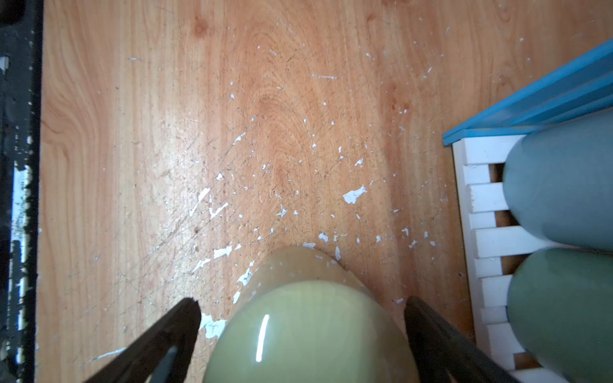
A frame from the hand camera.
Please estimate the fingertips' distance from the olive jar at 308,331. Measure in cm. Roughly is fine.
That's about 3 centimetres.
